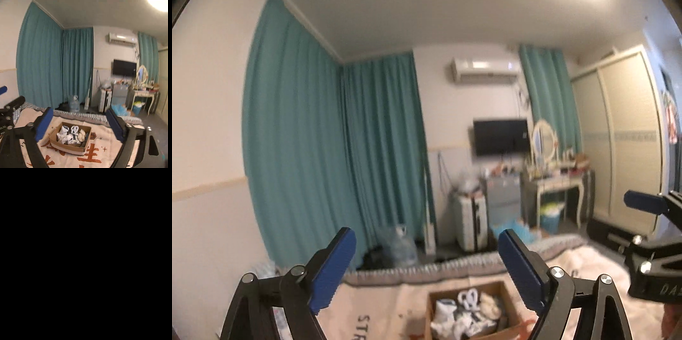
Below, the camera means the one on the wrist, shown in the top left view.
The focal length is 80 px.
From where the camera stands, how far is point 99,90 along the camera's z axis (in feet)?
6.68

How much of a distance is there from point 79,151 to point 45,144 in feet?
0.84

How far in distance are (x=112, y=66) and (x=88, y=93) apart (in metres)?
1.02

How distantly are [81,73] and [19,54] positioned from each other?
1.71 meters

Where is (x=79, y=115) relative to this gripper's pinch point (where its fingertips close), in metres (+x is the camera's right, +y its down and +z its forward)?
(-0.030, 0.267, 0.597)

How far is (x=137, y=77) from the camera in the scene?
1.90m

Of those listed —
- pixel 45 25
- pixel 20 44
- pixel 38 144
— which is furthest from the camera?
pixel 45 25

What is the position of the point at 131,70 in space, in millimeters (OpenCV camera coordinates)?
(1341, -389, 1924)

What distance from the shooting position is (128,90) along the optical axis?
77.67 inches

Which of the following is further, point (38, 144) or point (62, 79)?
point (62, 79)

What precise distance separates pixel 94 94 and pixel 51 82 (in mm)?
1223

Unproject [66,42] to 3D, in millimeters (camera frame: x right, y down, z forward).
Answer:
(-521, -1273, 2173)

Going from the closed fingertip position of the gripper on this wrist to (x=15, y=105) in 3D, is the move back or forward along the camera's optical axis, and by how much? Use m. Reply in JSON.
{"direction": "back", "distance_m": 0.032}

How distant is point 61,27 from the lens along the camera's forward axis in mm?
1939

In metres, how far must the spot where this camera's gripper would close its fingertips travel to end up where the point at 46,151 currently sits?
0.49

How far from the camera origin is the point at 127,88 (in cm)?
173.8

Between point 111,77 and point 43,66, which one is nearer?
point 43,66

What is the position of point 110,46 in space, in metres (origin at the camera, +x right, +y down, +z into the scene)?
(0.759, -1.073, 1.988)

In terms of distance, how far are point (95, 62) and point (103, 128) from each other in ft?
6.12

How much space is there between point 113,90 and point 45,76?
1.55m

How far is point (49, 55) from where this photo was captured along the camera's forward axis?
62.77 inches

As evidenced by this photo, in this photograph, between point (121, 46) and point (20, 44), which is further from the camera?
point (121, 46)

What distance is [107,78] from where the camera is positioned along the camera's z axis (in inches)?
84.67

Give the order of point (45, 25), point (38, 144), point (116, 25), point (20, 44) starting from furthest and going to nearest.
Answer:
1. point (116, 25)
2. point (45, 25)
3. point (20, 44)
4. point (38, 144)

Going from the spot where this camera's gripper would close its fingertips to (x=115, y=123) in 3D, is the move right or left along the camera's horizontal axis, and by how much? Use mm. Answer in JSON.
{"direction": "right", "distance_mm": 48}

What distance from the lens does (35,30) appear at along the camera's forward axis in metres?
0.99

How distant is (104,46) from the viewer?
2025 millimetres
